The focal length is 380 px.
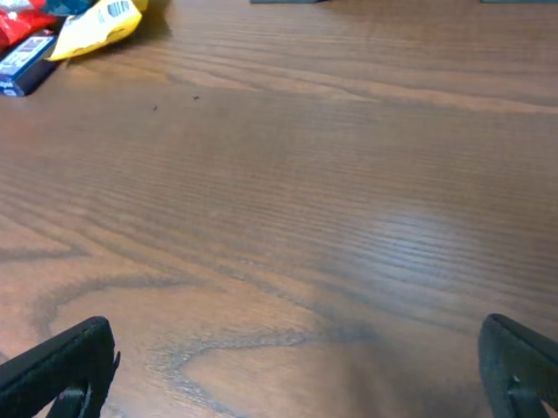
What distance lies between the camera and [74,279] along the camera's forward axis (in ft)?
0.821

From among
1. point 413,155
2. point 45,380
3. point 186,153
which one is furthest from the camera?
point 186,153

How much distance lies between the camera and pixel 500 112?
26.8 cm

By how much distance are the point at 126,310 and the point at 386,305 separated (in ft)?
0.504

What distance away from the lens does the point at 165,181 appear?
0.939ft

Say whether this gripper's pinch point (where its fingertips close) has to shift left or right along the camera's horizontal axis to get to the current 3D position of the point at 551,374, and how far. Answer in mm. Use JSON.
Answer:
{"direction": "right", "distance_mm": 47}

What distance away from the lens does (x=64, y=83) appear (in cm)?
39.1

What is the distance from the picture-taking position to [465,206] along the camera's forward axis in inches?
9.03

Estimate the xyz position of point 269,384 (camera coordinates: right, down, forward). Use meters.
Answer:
(-0.005, 0.090, 0.192)

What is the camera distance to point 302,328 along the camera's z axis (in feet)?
0.674

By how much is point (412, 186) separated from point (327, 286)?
0.291 ft

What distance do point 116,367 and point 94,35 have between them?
1.071 feet

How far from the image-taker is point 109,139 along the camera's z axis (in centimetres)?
32.7

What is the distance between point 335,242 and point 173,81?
0.765ft

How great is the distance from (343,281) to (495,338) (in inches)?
5.21

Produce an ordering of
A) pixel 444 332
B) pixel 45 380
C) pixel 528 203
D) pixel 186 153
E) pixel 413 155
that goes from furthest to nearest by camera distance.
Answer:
1. pixel 186 153
2. pixel 413 155
3. pixel 528 203
4. pixel 444 332
5. pixel 45 380

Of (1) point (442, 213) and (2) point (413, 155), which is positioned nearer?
(1) point (442, 213)

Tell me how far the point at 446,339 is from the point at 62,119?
0.366m

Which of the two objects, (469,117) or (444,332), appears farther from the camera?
(469,117)

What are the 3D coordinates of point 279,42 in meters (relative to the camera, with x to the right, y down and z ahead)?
(0.001, -0.164, 0.368)

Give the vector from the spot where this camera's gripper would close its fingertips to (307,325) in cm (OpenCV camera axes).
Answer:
(1.3, 2.9, 11.1)

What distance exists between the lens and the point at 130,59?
397 mm

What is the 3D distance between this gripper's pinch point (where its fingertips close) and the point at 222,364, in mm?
122

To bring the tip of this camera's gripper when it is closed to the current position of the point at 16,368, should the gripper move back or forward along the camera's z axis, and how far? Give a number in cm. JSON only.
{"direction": "back", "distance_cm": 2.6}

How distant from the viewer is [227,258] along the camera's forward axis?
0.239m

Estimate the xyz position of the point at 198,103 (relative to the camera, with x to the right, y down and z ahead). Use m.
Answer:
(-0.071, -0.093, 0.334)

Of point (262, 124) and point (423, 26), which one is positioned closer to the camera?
point (262, 124)
